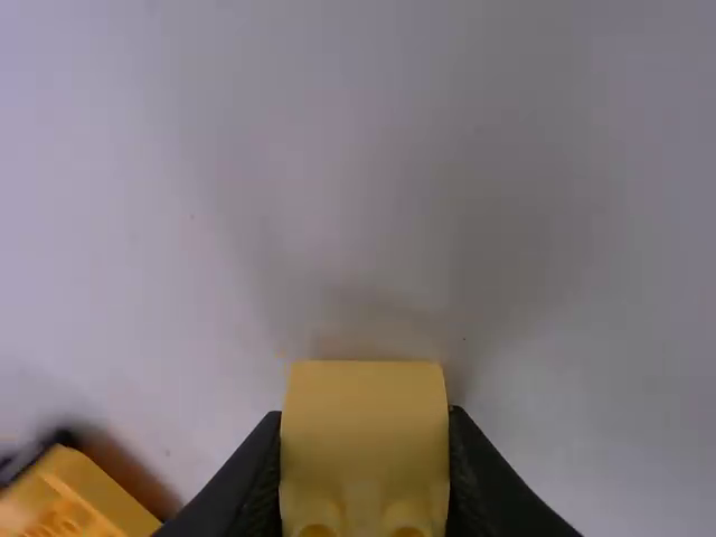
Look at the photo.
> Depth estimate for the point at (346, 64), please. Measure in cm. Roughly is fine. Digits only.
7
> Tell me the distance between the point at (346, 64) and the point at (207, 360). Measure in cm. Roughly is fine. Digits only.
8
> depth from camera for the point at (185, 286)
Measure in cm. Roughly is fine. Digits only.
10
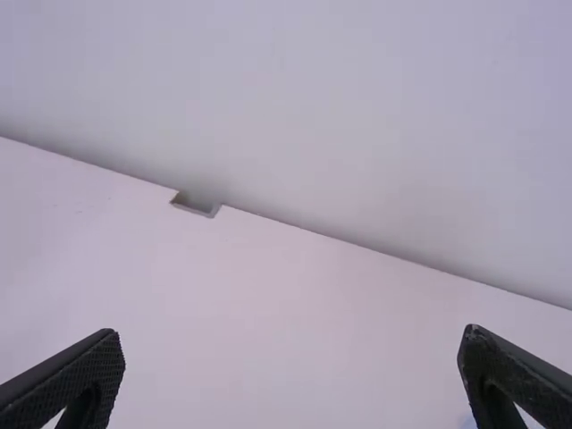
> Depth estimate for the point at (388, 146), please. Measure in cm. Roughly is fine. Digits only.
39
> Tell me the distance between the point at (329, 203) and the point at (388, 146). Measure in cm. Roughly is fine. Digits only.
11
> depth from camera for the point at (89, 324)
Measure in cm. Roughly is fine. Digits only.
34
